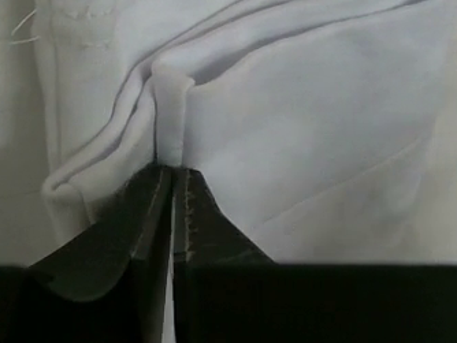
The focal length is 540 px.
Measure the gap from the fingertips to the clothing at (300, 47).

6.0 cm

